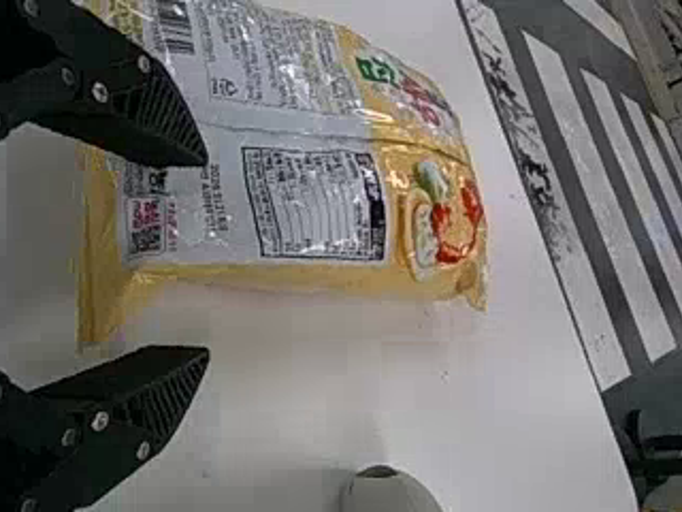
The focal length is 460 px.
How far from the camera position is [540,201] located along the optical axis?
2.267 metres

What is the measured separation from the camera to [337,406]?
244 mm

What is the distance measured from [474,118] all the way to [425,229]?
277 millimetres

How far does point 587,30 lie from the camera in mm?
4226

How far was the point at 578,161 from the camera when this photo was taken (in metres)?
2.831

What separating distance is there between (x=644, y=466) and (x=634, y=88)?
4.299 meters

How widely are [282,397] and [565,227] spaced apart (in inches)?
97.03

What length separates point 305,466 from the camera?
22.1 centimetres

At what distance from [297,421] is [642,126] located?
5.206 m

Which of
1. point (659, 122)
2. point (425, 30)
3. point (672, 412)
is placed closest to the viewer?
point (425, 30)

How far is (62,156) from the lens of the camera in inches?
8.03

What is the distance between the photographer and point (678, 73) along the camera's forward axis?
5.232 metres

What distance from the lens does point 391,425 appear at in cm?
26.0

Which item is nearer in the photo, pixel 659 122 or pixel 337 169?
pixel 337 169

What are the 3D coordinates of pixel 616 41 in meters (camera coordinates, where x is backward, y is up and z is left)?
(-4.958, 2.387, -3.073)

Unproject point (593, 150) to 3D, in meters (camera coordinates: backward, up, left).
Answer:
(-3.094, 0.728, -1.743)

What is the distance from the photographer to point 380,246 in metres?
0.213

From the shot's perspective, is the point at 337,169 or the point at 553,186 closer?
the point at 337,169

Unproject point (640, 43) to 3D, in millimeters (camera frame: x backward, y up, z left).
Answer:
(-5326, 2547, -3593)

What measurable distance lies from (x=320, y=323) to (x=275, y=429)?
62 mm

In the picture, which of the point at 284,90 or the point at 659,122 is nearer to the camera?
the point at 284,90

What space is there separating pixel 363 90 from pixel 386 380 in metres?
0.163

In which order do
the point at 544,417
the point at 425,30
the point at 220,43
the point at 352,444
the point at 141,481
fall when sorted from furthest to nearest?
the point at 425,30 → the point at 544,417 → the point at 352,444 → the point at 220,43 → the point at 141,481
